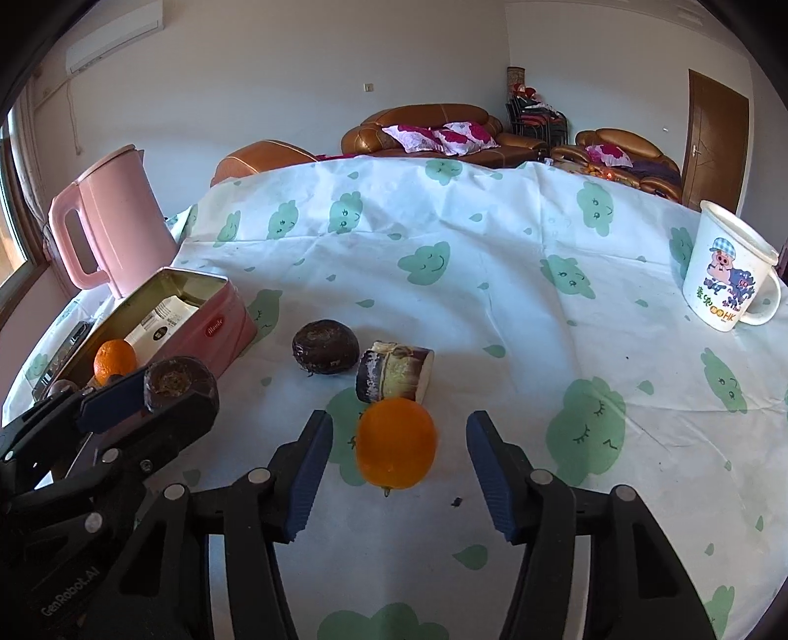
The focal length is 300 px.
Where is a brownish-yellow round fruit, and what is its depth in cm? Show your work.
Position in the image: (395, 436)
Edges: (356, 434), (434, 452)
Size in pixels = √((434 − 356)² + (452 − 434)²) = 80 px
Real size ≈ 3.2 cm
Distance = focal length × real size / size in pixels = 300 × 3.2 / 80 = 12.0 cm
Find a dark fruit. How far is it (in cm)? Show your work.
Position in the image: (324, 345)
Edges: (292, 347), (358, 347)
Size in pixels = 358 − 292 = 66 px
Real size ≈ 3.9 cm
Distance = focal length × real size / size in pixels = 300 × 3.9 / 66 = 17.7 cm
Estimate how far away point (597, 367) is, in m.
0.154
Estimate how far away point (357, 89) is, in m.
2.054
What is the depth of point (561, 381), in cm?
14.7
